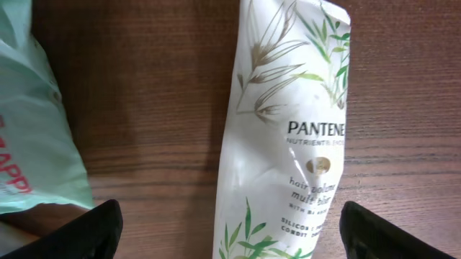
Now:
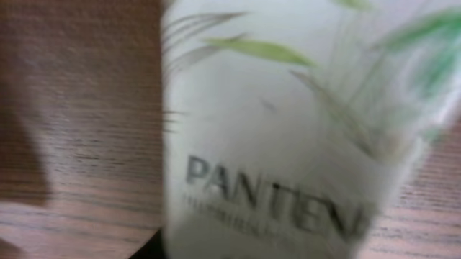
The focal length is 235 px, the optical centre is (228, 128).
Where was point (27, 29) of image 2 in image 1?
[143, 43]
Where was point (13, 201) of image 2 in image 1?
[111, 174]
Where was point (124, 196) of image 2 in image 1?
[198, 156]
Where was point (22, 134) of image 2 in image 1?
[127, 116]
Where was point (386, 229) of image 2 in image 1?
[375, 154]
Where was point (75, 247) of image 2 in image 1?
[156, 209]
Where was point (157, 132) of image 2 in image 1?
[223, 102]
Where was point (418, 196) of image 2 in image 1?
[389, 126]
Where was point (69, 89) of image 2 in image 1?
[165, 79]
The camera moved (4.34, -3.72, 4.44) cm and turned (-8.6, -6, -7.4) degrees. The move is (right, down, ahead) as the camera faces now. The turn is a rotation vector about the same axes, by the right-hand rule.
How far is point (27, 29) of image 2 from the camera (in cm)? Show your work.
Same point in image 1: (143, 43)
Lens distortion: small
Corrected for the turn = (143, 43) rotated by (8.6, 6, 7.4) degrees = (179, -5)
Shift in x = 179 - 27 = 152 px
Pixels from centre = 179 - 228 = -49 px
Depth = (focal length * move right - pixels from centre * move ahead) / shift = (235 * 4.34 - (-49) * 4.44) / 152 = (1019.9 - (-217.56)) / 152 = 1237.46 / 152 = 8.1 cm
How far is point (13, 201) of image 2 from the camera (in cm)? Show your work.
Same point in image 1: (111, 174)
Lens distortion: small
Corrected for the turn = (111, 174) rotated by (8.6, 6, 7.4) degrees = (139, 124)
Shift in x = 139 - 13 = 126 px
Pixels from centre = 139 - 228 = -89 px
Depth = (focal length * move right - pixels from centre * move ahead) / shift = (235 * 4.34 - (-89) * 4.44) / 126 = (1019.9 - (-395.16)) / 126 = 1415.06 / 126 = 11.2 cm
